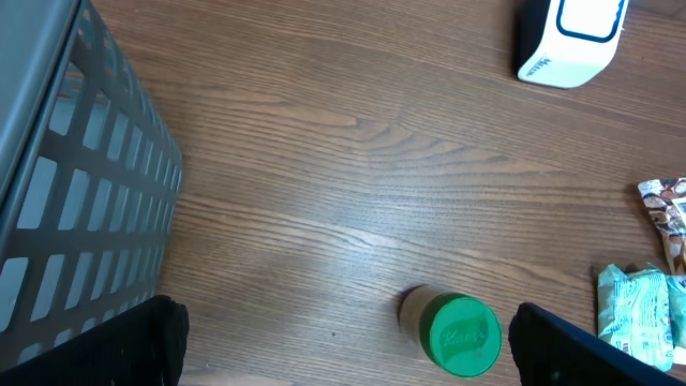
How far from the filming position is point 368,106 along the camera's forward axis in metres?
0.398

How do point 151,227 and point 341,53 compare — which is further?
point 341,53

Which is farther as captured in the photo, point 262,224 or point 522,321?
point 262,224

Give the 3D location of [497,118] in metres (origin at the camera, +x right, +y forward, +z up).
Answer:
(0.185, 0.418, 0.091)

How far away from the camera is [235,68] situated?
0.382m

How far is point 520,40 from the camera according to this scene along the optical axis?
17.10 inches

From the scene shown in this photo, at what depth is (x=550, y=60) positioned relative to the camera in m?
0.385

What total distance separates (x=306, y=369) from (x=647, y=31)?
2.007 ft

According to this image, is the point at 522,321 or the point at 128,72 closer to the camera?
the point at 522,321

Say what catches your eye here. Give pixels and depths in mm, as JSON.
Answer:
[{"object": "grey basket", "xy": [75, 214], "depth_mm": 148}]

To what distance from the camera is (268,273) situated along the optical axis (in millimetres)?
357

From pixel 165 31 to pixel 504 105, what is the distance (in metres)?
0.399

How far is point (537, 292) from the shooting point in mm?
395

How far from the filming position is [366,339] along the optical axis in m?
0.362

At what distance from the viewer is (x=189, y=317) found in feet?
1.117

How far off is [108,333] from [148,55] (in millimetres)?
386

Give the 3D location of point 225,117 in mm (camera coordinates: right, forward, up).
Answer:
(-128, 373, 83)

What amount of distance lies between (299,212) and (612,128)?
0.409 meters
